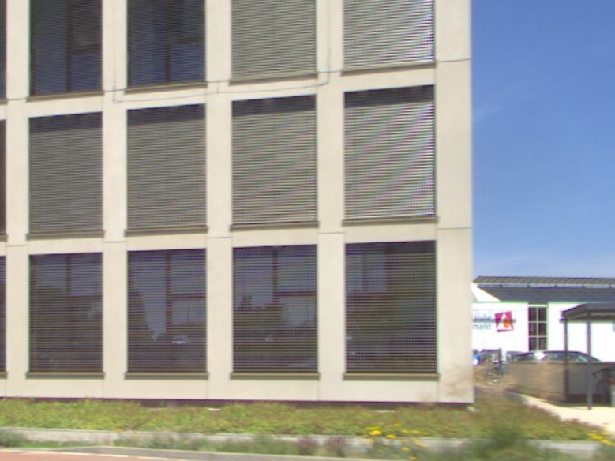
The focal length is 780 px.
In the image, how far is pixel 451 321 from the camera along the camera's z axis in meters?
18.8

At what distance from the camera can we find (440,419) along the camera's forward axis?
596 inches

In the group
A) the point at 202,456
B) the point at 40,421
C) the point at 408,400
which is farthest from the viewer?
the point at 408,400

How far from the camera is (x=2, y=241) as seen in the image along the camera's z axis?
19.6 meters

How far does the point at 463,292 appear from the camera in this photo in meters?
18.8

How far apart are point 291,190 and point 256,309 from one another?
2910mm

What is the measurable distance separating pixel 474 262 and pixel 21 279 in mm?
11122

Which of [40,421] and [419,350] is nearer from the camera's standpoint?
[40,421]

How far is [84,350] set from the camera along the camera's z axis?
63.3 ft

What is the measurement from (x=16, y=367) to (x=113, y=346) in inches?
107

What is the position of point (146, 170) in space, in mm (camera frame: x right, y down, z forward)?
(-4088, -1501, 19810)

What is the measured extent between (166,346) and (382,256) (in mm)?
5672

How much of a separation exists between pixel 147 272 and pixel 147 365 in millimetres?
2277

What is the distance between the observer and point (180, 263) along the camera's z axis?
19467 millimetres

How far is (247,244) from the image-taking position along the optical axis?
1925 centimetres

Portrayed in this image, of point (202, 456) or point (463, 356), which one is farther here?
point (463, 356)

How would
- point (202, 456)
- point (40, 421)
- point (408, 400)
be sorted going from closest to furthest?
point (202, 456), point (40, 421), point (408, 400)

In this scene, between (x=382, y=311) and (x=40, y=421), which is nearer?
(x=40, y=421)

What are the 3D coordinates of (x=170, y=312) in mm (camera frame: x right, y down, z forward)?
(-3408, 1944, 19327)

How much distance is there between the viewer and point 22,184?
19.8 m

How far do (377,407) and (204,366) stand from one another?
4.25 meters

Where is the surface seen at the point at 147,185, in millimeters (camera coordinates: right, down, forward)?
(-4072, -1132, 19751)

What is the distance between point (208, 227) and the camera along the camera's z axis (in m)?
19.4
